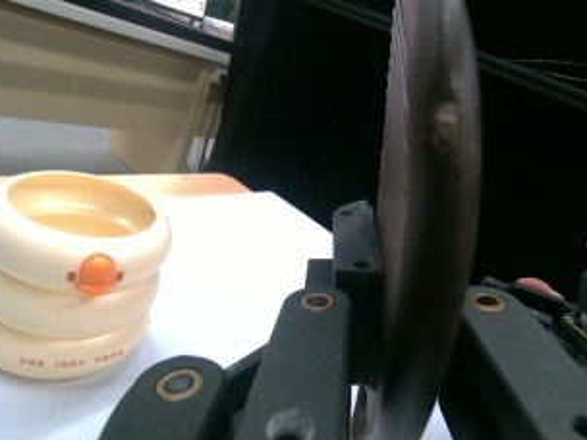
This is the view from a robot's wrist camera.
To put the blade where the small orange knob is, should it go right or left in the photo?
=> left
Quick check: is the small orange knob more than 1 centimeter wide? Yes or no?
=> yes
Does sliding the blade across to the small orange knob bring it closer to the camera or take it farther from the camera?
=> farther
